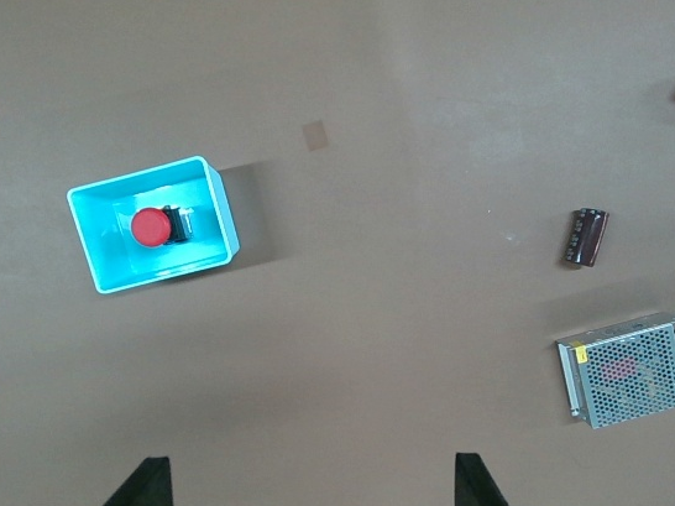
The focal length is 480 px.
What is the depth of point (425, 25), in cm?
51.1
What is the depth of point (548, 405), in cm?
56.9
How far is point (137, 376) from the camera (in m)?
0.569
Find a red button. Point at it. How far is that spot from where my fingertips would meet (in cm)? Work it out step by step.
Where the fingertips would meet: pixel (316, 466), depth: about 16.4 cm
Red button: pixel (151, 227), depth: about 46.6 cm
Ahead = object depth - fingertip depth = 46.6 - 16.4 = 30.2 cm
Right of the fingertips: about -18.0 cm
Down from the fingertips: about -11.9 cm
Distance = sqrt(ahead^2 + right^2 + down^2) = sqrt(30.2^2 + (-18.0)^2 + (-11.9)^2) = 37.1 cm
